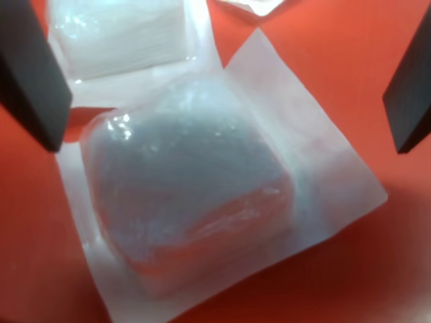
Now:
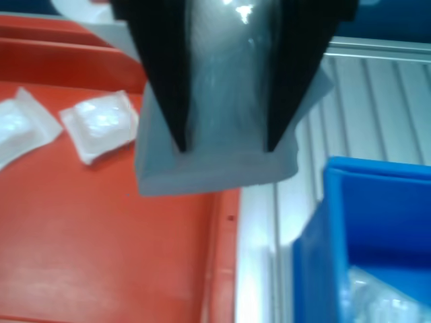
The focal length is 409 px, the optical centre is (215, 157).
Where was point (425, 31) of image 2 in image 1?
out of view
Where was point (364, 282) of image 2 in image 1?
out of view
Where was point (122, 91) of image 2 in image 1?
out of view
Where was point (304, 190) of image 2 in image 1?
out of view
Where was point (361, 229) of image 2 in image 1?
out of view
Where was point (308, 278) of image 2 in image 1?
out of view
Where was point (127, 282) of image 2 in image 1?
out of view
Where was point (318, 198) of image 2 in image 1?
out of view
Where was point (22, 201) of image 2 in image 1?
[335, 77]
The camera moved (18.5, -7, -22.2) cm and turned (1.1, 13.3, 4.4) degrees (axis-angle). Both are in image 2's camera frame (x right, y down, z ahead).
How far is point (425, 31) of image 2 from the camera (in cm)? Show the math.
Match in image 1: out of view, so can't triangulate
Estimated depth ≈ 54.2 cm
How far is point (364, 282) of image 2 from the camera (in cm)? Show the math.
Match in image 1: out of view, so can't triangulate
Estimated depth ≈ 35.1 cm
